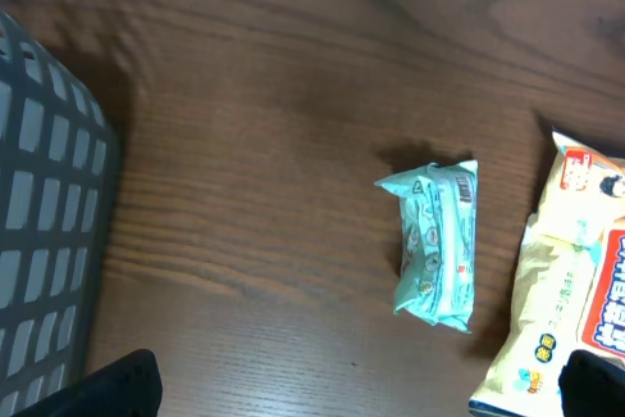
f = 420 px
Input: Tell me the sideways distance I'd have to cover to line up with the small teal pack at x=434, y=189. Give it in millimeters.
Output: right: 53
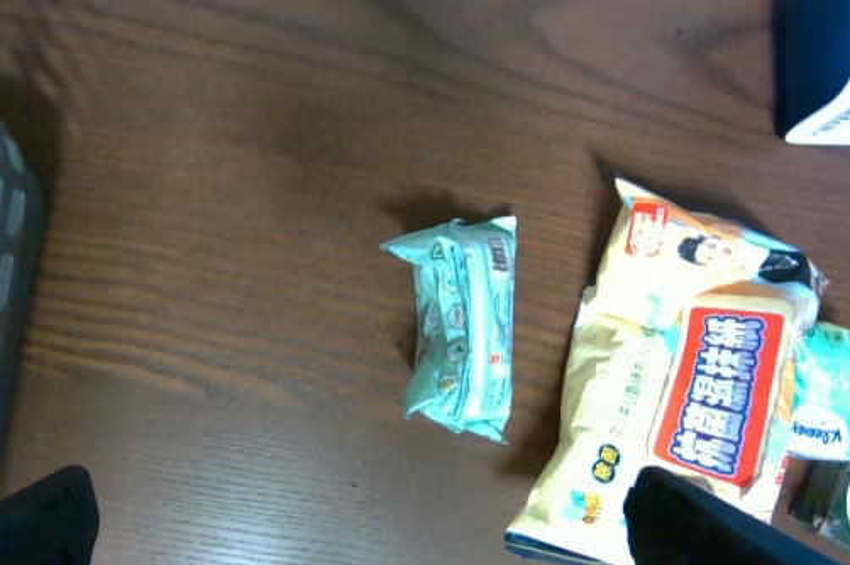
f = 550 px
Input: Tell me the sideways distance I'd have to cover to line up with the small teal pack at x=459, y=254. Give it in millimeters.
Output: right: 53
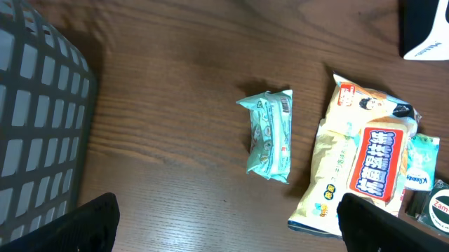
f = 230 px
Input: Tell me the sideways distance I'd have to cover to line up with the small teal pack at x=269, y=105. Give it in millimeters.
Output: right: 53
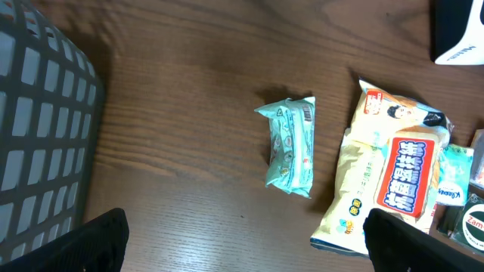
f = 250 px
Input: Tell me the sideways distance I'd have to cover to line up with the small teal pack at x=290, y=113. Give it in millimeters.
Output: right: 53
